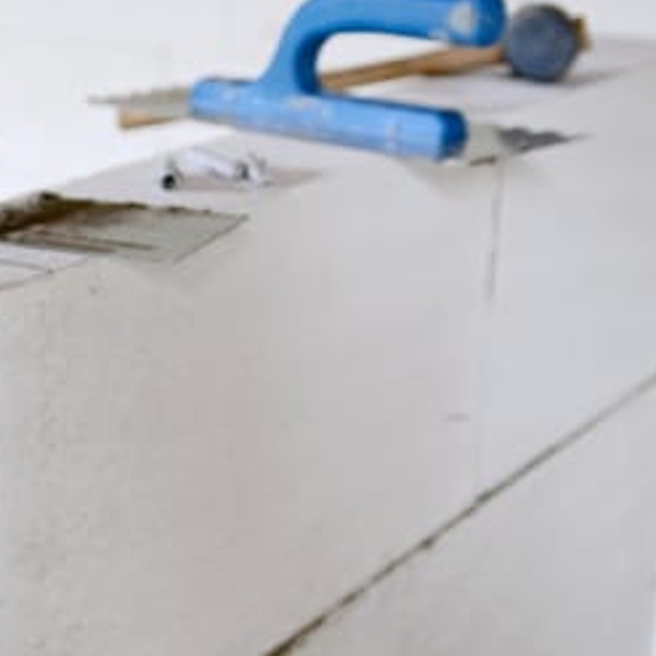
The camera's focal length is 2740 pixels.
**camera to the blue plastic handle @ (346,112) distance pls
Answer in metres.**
Along the camera's viewing axis, the blue plastic handle @ (346,112) is 1.23 m out.

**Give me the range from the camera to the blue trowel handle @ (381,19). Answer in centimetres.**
The z-distance from the camera to the blue trowel handle @ (381,19) is 123 cm.

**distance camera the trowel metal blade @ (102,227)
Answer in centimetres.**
The camera is separated from the trowel metal blade @ (102,227) by 109 cm.

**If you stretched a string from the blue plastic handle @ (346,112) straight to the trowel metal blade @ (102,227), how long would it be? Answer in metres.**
The direct distance between the blue plastic handle @ (346,112) and the trowel metal blade @ (102,227) works out to 0.19 m.

